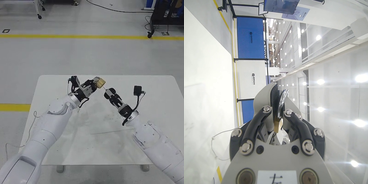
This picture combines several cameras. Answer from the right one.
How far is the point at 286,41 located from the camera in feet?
27.581

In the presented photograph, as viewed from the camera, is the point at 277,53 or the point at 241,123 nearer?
the point at 241,123

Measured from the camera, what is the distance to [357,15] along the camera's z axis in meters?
2.488

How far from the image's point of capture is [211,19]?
1.511m

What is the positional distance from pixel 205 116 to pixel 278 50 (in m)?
10.183

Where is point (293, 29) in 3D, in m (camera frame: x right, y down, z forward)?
(1.632, -5.663, 7.332)

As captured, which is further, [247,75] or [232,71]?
[247,75]

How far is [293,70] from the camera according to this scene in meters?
7.941

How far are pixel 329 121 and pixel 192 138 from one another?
23.496 ft

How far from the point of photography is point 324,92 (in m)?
5.914

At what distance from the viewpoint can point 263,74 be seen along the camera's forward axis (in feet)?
10.734

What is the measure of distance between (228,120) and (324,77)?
6.568m

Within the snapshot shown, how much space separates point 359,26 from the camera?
2701mm

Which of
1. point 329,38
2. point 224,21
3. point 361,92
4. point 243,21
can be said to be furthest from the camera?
point 329,38

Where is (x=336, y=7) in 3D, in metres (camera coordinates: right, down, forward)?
(1.998, -2.812, 2.394)

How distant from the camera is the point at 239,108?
319.5cm

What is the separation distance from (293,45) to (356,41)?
5.537 meters

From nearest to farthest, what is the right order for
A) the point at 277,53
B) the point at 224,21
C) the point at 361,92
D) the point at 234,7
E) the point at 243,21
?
the point at 224,21, the point at 234,7, the point at 243,21, the point at 361,92, the point at 277,53

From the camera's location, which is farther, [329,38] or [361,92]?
[329,38]

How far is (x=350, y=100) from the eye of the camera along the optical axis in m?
4.419

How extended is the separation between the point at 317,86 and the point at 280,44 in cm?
605.3

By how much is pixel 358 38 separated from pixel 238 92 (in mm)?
5152

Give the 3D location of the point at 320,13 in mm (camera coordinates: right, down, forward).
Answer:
(1568, -2794, 2684)
